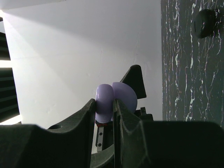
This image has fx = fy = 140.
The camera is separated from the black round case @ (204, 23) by 0.23 m.
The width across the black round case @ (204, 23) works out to 0.04 m.
